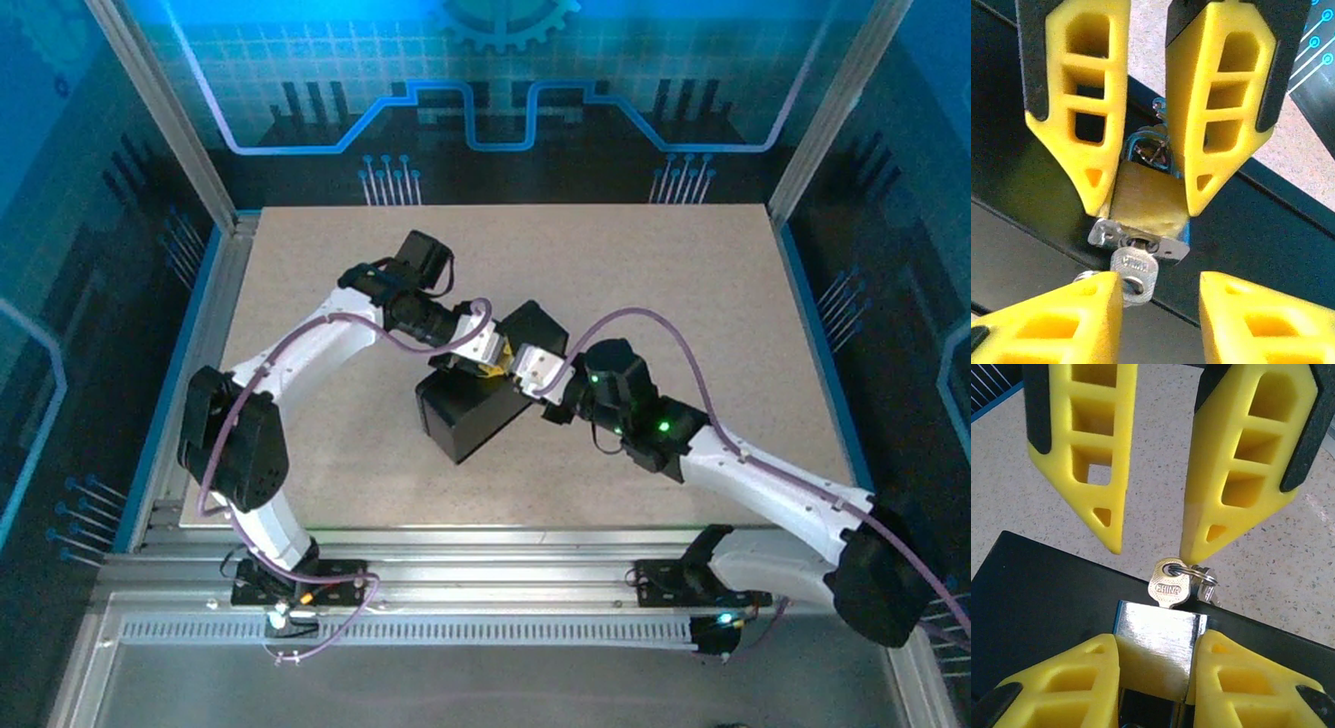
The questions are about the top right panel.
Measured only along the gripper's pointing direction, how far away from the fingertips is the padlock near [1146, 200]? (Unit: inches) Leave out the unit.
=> 1.0
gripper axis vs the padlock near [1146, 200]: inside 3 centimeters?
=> Yes
